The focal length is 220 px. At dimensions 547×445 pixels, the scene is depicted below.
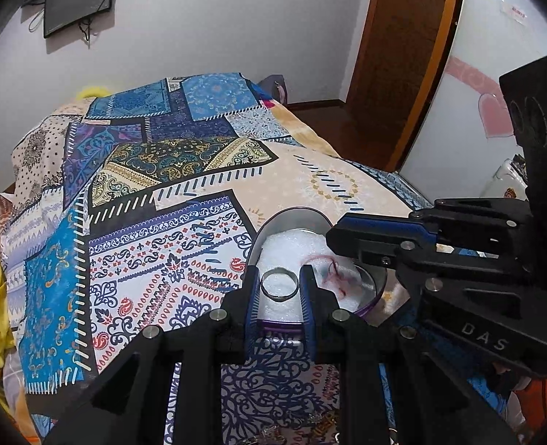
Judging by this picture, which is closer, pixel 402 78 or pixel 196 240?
pixel 196 240

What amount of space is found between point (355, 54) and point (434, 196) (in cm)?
147.5

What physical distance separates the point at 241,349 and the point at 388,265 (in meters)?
0.074

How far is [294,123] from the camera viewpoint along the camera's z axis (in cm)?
55.9

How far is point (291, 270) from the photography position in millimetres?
153

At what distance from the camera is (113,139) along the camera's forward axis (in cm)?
35.9

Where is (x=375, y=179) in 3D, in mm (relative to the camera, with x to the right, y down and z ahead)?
(129, -55, 262)

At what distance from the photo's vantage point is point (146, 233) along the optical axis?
0.195 metres

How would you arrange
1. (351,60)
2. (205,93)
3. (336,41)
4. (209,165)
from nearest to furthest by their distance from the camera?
(209,165)
(205,93)
(336,41)
(351,60)

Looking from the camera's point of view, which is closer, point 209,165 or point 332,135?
point 209,165

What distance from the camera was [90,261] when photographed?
164 millimetres

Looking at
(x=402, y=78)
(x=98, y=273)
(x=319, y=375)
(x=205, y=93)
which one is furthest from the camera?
(x=402, y=78)

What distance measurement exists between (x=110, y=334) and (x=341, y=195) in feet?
0.848

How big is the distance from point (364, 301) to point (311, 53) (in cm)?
188.3

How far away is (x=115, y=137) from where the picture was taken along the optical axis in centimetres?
36.6

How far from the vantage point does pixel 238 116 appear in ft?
1.775

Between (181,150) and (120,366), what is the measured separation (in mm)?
269

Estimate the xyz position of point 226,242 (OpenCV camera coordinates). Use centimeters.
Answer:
(-4.3, 1.8, 20.2)

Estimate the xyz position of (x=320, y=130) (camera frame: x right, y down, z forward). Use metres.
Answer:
(0.368, -0.723, 1.630)

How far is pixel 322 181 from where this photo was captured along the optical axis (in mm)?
248

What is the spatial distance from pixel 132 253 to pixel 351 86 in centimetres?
220.4

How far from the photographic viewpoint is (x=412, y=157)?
40.56 inches

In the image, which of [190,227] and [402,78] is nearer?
[190,227]
